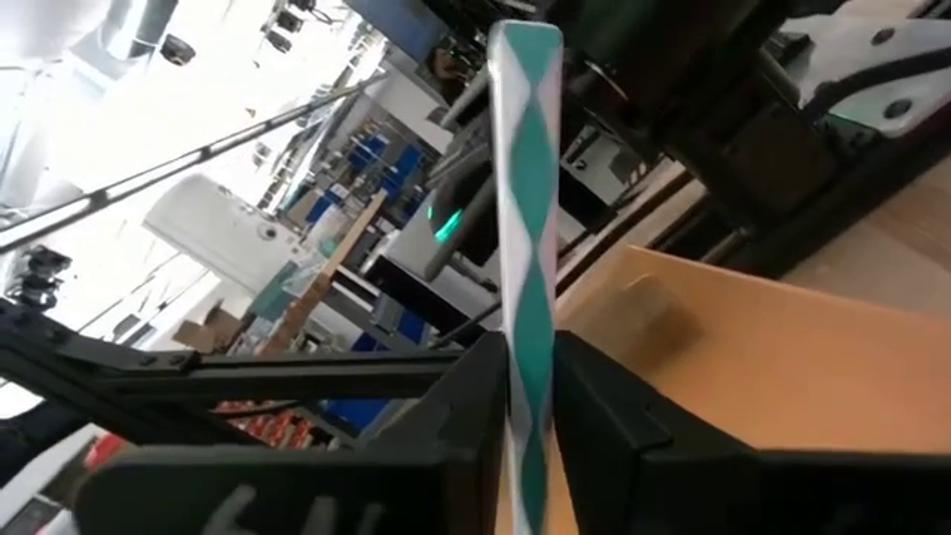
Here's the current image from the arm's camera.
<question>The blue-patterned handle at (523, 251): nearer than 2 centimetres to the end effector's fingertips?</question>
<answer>no</answer>
